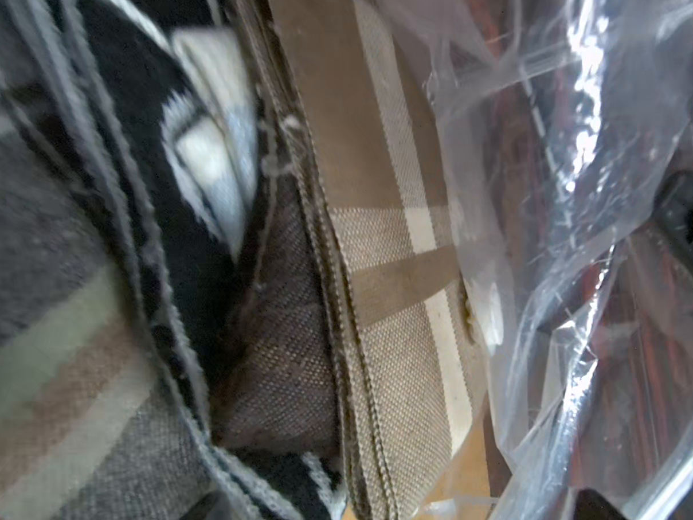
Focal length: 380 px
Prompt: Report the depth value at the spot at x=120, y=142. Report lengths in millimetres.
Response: 127

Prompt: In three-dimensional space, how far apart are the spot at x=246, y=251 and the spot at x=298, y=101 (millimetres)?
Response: 54

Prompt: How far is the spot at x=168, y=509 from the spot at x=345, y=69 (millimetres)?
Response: 174

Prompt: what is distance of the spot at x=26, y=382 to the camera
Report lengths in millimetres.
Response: 122

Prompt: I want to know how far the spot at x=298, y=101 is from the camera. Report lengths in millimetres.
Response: 143

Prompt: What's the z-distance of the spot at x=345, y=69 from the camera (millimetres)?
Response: 169

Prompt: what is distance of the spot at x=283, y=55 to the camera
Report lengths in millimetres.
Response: 145

